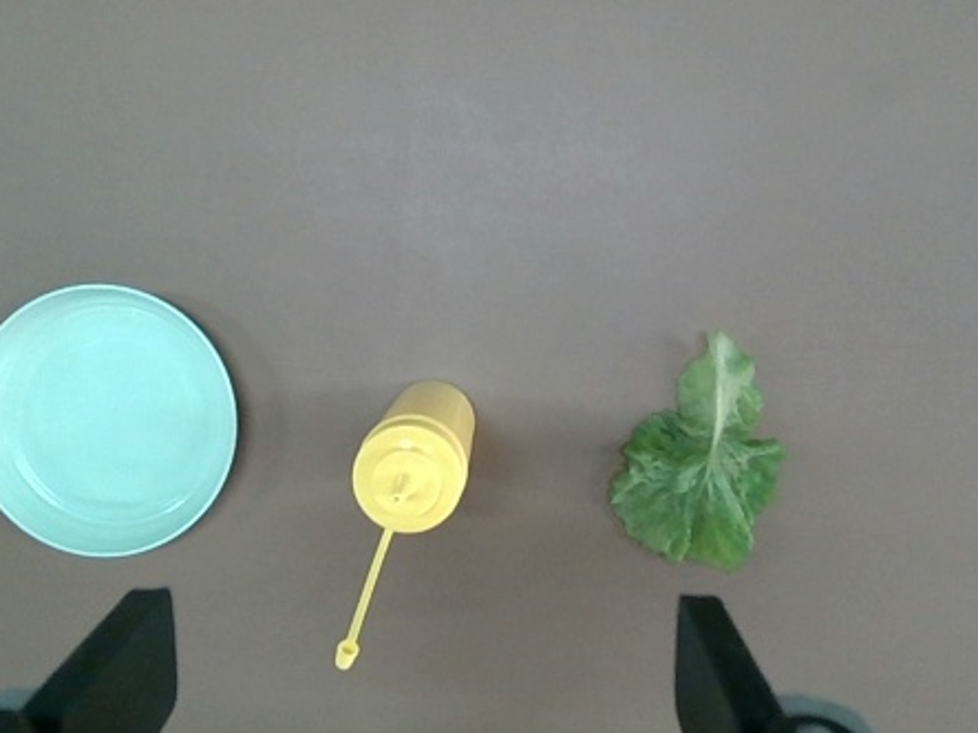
Prompt: Asked which side of the yellow squeeze bottle seen at [413, 458] the lettuce leaf is on, which answer would be a lie, left or right?
Response: left

Prompt: Trimming a strip off just one side edge, which side, left or right, would you crop to cut out the yellow squeeze bottle seen at [413, 458] but keep the lettuce leaf?
Response: left

